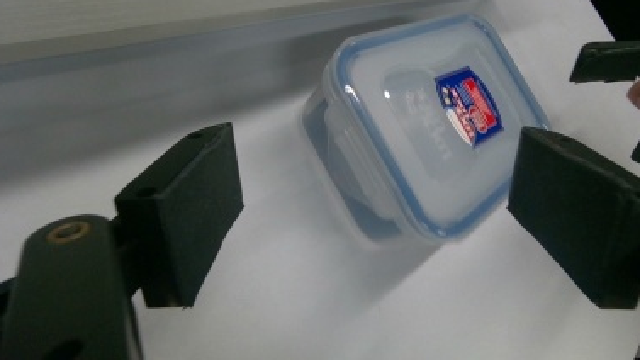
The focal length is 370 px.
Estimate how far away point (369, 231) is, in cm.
18.2
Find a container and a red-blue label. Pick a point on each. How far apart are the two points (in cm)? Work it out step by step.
Container: pixel (420, 109), depth ≈ 15.5 cm
Red-blue label: pixel (464, 97), depth ≈ 17.2 cm
Offset across the image ≈ 2.5 cm
Depth offset = 17.2 - 15.5 = 1.7 cm
Straight-line distance = sqrt(offset across the image^2 + depth offset^2) = sqrt(2.5^2 + 1.7^2) = 3.0 cm
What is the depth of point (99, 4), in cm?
13.9
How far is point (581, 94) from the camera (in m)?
0.36
